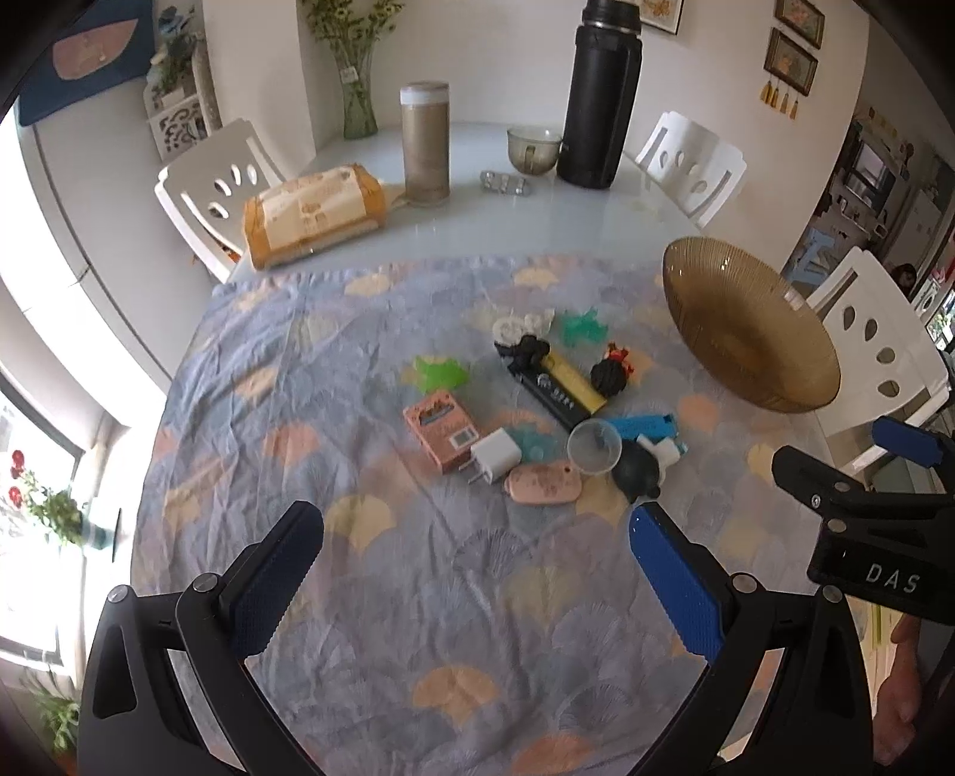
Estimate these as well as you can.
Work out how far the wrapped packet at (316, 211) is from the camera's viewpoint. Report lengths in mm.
The estimated depth of the wrapped packet at (316, 211) from the camera is 394 mm.
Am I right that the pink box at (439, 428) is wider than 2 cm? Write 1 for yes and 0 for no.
1
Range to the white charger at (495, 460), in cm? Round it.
In this image, the depth of the white charger at (495, 460) is roughly 26 cm.
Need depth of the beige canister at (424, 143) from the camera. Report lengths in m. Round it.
The beige canister at (424, 143) is at a depth of 0.42 m.
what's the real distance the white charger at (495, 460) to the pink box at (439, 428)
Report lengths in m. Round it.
The pink box at (439, 428) lies at a distance from the white charger at (495, 460) of about 0.05 m.
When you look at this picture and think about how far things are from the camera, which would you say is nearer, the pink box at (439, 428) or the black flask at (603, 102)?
Of the two, the pink box at (439, 428) and the black flask at (603, 102), the one nearest the camera is the pink box.
